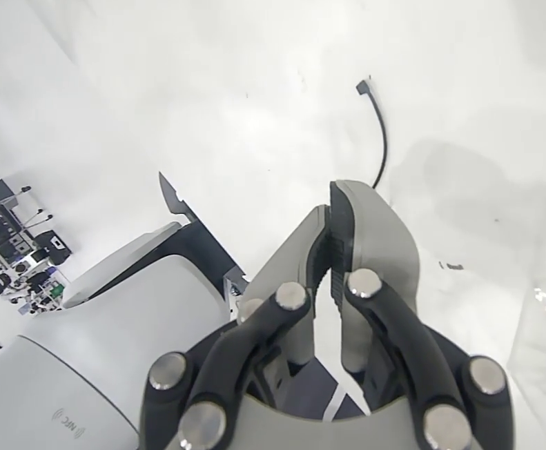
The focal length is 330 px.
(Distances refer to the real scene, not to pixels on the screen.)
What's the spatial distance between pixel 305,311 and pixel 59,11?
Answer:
11.8 in.
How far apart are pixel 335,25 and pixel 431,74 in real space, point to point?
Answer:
1.7 in.
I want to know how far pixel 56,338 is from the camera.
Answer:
16.7 in.
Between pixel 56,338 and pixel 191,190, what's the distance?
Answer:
11.3 in.
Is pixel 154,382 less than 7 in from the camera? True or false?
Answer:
True.
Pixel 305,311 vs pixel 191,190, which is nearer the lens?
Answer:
Pixel 305,311.
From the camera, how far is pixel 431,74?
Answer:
4.2 in.
